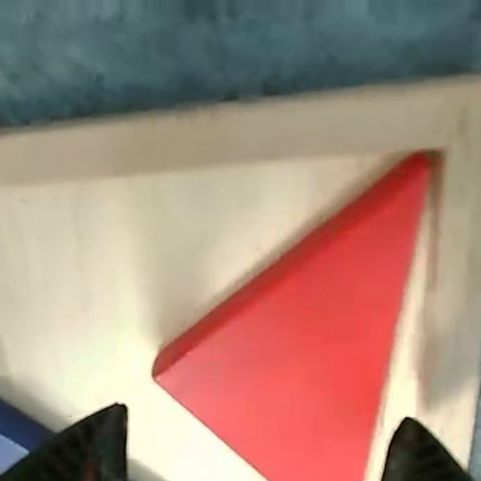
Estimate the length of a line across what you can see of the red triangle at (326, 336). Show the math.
Actual span: about 3.7 cm
Edges: (212, 311), (391, 351)
Span in the image = sqrt((391 - 212)^2 + (351 - 311)^2) = 183 px
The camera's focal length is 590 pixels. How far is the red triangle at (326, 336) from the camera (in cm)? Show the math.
Depth = focal length * actual span / span in the image = 590 * 3.7 / 183 = 11.9 cm
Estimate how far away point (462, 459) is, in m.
0.129
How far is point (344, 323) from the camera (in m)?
0.116
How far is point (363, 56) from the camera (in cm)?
10.1
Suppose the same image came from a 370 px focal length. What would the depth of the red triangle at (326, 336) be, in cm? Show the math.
Depth = focal length * actual span / span in the image = 370 * 3.7 / 183 = 7.5 cm
